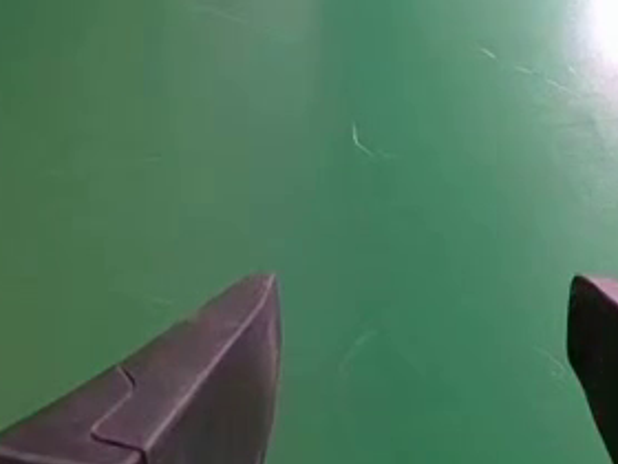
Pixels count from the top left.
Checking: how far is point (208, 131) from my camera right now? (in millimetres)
265 millimetres.

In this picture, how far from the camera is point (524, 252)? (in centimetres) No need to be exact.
26 centimetres.

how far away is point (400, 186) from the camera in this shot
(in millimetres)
265 millimetres.

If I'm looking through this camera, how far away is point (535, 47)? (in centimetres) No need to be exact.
32 centimetres.

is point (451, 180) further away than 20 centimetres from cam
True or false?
True.

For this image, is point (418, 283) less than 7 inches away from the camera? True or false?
False.

